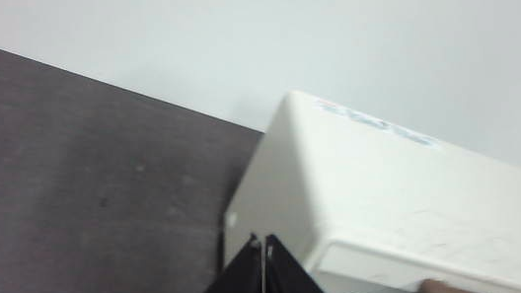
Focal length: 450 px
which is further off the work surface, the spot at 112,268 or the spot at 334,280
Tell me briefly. The one that's higher is the spot at 334,280.
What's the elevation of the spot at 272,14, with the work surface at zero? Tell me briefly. Relative to the work surface, the height of the spot at 272,14 is 20 cm.
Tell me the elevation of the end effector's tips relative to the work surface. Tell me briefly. To bring its tips level with the work surface, the hand must descend 28 cm.
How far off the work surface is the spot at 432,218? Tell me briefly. Relative to the work surface, the height of the spot at 432,218 is 20 cm.
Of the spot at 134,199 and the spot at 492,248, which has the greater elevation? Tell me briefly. Of the spot at 134,199 and the spot at 492,248, the spot at 492,248 is higher.
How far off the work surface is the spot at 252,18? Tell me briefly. Relative to the work surface, the height of the spot at 252,18 is 18 cm.
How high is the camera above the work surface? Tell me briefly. The camera is 36 cm above the work surface.
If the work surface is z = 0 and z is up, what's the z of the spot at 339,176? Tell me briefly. Relative to the work surface, the height of the spot at 339,176 is 20 cm.
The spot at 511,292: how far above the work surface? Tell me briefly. Measured up from the work surface, the spot at 511,292 is at 20 cm.
